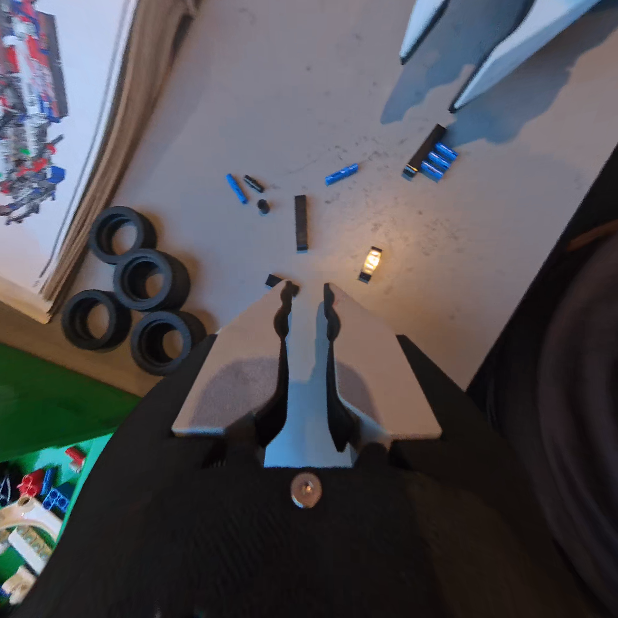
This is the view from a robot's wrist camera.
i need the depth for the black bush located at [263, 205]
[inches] 7.2
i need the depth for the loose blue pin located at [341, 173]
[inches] 7.2
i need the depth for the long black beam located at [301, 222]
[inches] 7.1
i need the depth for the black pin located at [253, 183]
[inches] 7.4
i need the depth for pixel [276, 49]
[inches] 7.7
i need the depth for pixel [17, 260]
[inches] 7.4
